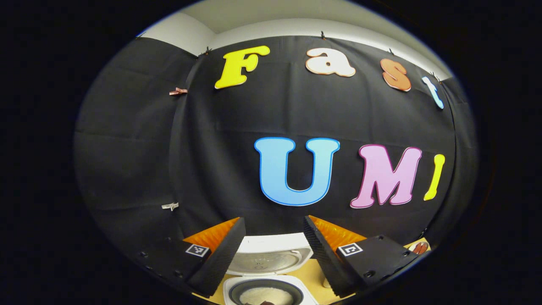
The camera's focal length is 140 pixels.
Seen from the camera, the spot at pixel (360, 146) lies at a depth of 44.4 centimetres.
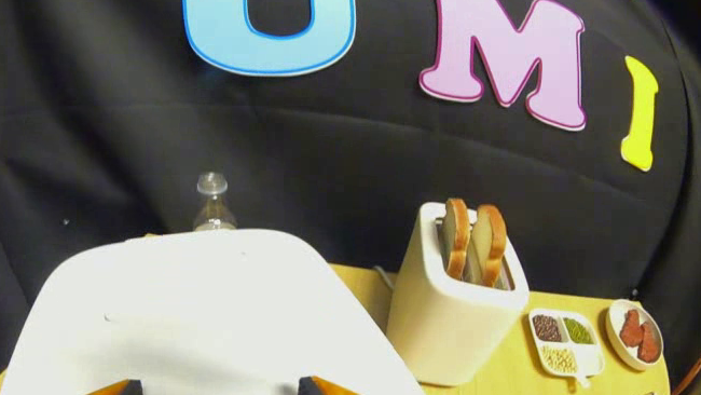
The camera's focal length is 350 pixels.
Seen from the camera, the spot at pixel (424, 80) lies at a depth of 53.1 centimetres.
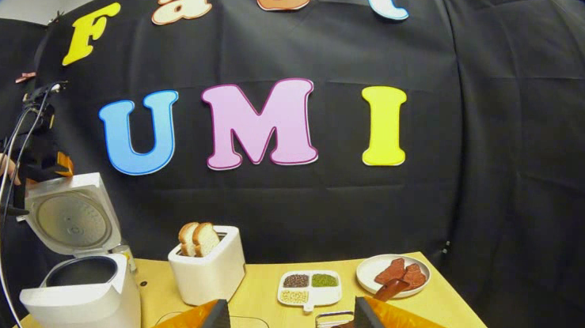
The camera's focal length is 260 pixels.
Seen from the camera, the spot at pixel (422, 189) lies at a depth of 84.0 centimetres.
